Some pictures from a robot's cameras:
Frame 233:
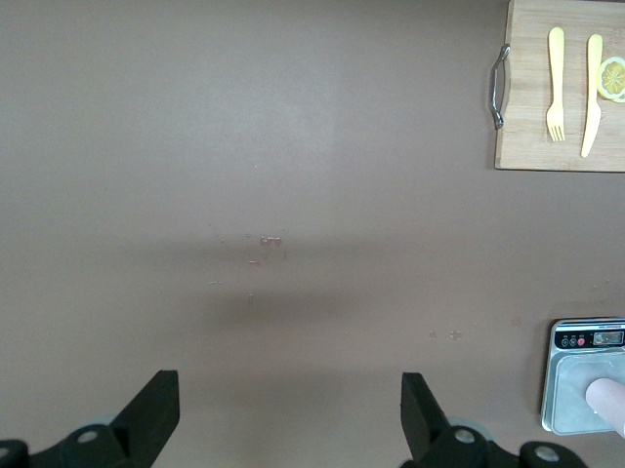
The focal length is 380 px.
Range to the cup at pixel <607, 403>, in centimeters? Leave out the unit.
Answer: 58.0
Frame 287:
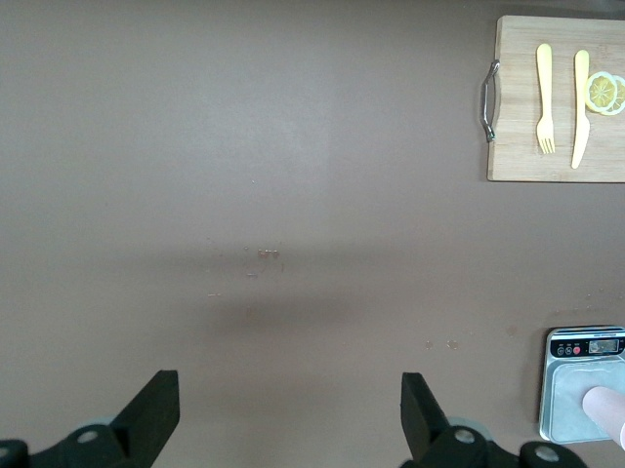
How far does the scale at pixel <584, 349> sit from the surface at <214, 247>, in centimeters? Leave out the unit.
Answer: 63.3
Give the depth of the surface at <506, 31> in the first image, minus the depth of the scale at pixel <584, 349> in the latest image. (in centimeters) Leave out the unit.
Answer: -8.5
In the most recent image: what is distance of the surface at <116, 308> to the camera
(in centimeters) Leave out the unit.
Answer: 55.8
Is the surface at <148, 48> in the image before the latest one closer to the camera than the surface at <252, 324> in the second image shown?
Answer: yes
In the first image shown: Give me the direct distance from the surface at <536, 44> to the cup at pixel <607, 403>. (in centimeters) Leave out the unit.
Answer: 55.6
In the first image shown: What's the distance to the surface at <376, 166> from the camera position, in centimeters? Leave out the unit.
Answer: 56.0
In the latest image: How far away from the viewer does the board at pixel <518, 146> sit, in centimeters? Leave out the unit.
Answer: 58.2
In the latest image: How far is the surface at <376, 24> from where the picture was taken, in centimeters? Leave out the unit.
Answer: 54.1
